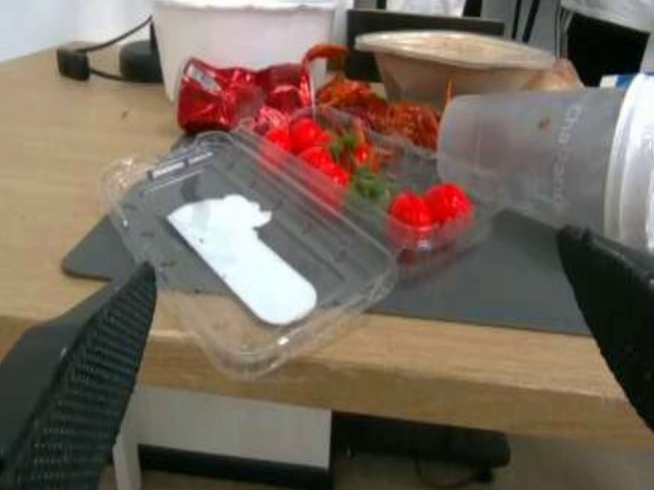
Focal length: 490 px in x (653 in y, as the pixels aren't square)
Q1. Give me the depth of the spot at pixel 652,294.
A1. About 8.7 cm.

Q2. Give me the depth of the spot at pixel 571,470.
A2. About 118.0 cm.

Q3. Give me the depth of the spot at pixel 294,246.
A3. About 26.9 cm.

